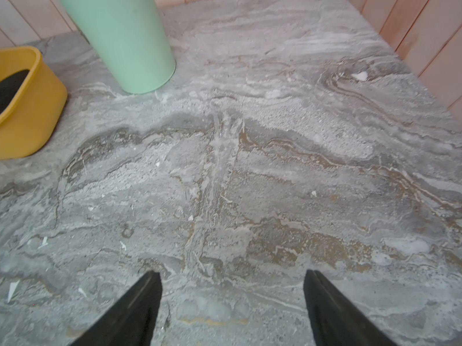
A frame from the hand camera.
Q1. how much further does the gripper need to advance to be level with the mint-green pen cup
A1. 235 millimetres

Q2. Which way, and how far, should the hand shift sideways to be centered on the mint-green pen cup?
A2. 147 millimetres left

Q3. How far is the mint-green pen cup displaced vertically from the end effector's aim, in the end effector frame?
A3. 132 millimetres up

